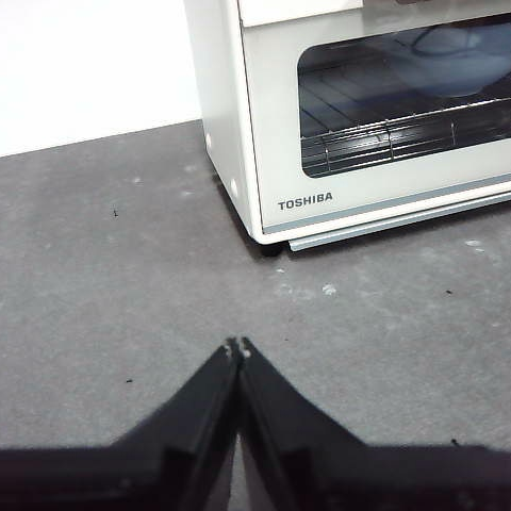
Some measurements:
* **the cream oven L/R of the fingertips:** right
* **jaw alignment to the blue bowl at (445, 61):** right 5 in, up 3 in
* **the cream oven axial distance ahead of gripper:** 10 in
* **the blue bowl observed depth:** 13 in
